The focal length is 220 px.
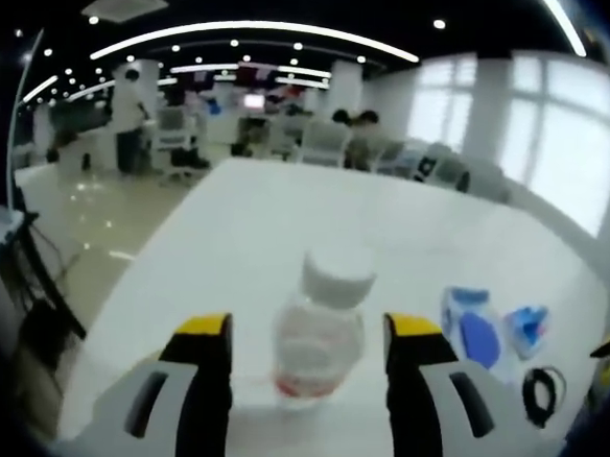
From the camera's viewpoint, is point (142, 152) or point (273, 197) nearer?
point (273, 197)

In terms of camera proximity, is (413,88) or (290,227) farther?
(413,88)

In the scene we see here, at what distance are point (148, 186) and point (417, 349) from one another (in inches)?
127.12

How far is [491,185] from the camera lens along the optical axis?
1206 millimetres

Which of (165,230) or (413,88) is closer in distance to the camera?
(165,230)

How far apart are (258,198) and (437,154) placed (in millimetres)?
2346

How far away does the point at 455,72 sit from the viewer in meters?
2.279

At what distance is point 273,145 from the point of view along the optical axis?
108.81 inches

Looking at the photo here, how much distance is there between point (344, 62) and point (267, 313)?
6139 millimetres

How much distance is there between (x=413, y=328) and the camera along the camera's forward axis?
0.082m

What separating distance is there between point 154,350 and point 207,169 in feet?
9.991

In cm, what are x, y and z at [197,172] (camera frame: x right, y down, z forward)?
(-146.6, -75.8, 272.4)

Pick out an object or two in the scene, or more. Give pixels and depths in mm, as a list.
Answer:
- upright bottle (321, 328): 94 mm

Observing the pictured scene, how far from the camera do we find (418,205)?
717mm

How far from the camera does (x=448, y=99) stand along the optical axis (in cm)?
260.7

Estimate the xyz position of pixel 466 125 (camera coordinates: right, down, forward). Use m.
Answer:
(2.346, -1.486, 2.340)

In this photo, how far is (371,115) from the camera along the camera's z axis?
2.297m

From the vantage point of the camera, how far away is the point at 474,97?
6.716 feet
